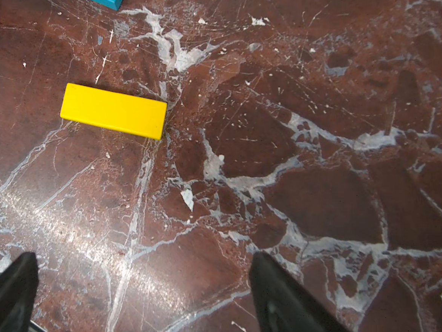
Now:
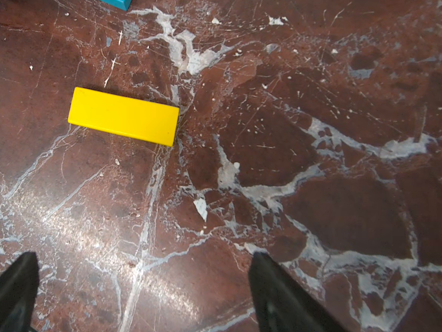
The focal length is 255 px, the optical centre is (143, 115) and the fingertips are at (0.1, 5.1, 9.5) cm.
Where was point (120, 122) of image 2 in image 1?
[111, 116]
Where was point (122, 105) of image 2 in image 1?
[113, 100]
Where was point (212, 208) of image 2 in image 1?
[198, 198]
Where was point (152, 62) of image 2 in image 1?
[141, 60]
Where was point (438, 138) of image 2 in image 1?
[406, 131]
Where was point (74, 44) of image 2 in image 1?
[66, 42]
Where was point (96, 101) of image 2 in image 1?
[88, 97]
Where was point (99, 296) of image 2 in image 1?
[90, 284]
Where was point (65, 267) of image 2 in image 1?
[57, 257]
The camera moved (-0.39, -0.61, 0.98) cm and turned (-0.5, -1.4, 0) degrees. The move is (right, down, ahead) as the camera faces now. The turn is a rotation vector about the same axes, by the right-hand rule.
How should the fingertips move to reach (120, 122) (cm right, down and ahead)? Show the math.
In image 1: (111, 116)
Lens distortion: small
Corrected for the turn = (111, 116) rotated by (0.5, 1.4, 0) degrees = (117, 114)
Shift in y = 114 - 122 = -8 px, too small to triangulate
Estimated depth ≈ 21.1 cm
Right of the camera = (x - centre x) * depth / focal length = (120 - 143) * 21.1 / 255 = -1.9 cm
Down from the camera = (y - centre y) * depth / focal length = (122 - 115) * 21.1 / 255 = 0.6 cm
From the fingertips = (right, down, depth) - fingertips = (-1.9, 0.6, 21.1) - (0.1, 5.1, 9.5) = (-2.0, -4.5, 11.6) cm
Between the fingers? no
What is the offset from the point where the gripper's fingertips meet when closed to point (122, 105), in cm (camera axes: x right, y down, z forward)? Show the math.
In image 1: (113, 100)
Lens distortion: small
Corrected for the turn = (113, 100) rotated by (0.5, 1.4, 0) degrees = (119, 98)
Shift in y = 98 - 105 = -7 px, too small to triangulate
Estimated depth ≈ 21.3 cm
Right of the camera = (x - centre x) * depth / focal length = (122 - 143) * 21.3 / 255 = -1.8 cm
Down from the camera = (y - centre y) * depth / focal length = (105 - 115) * 21.3 / 255 = -0.8 cm
From the fingertips = (right, down, depth) - fingertips = (-1.8, -0.8, 21.3) - (0.1, 5.1, 9.5) = (-1.9, -5.9, 11.8) cm
Between the fingers? no
